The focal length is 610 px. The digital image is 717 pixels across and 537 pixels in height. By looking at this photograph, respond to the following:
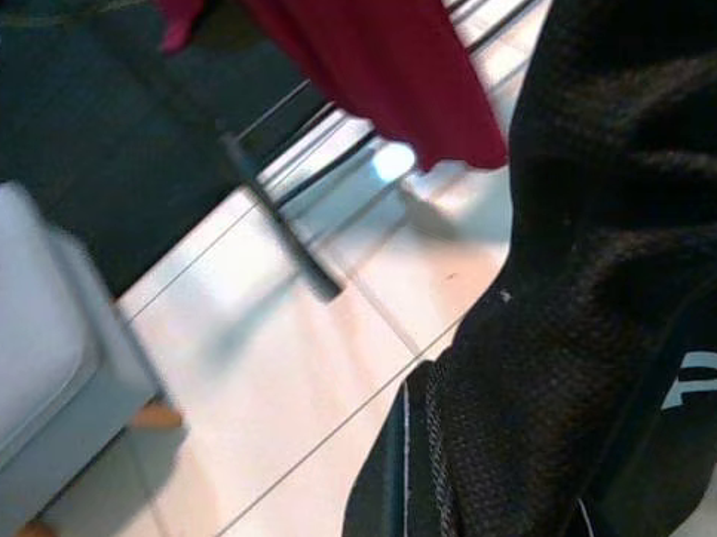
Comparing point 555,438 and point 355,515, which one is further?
point 355,515

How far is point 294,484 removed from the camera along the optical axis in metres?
0.988

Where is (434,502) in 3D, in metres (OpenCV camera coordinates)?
(0.008, 0.026, 0.065)

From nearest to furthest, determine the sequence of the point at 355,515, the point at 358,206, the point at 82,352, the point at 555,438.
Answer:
the point at 555,438, the point at 355,515, the point at 82,352, the point at 358,206

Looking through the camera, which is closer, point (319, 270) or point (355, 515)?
point (355, 515)

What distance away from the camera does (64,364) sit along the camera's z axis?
88.6cm

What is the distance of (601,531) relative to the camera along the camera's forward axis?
65 mm

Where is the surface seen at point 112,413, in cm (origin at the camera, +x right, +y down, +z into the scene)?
(-39.1, 23.2, 98.5)

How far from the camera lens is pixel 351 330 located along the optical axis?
3.484 ft

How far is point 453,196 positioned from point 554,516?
42.16 inches

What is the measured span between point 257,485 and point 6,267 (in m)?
0.535

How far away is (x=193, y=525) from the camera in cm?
103.2

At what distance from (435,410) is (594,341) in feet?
0.071

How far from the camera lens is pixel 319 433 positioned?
100.6 cm

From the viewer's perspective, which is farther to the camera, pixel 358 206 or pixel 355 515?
pixel 358 206

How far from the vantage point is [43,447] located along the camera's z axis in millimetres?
935

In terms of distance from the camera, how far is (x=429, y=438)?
70 millimetres

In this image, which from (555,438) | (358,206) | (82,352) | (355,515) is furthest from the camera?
(358,206)

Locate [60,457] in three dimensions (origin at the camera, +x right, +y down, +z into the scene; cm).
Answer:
(-46.5, 29.7, 96.8)

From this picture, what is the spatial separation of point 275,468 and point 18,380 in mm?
405

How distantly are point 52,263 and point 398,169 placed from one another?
624mm

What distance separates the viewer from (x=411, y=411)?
74 millimetres
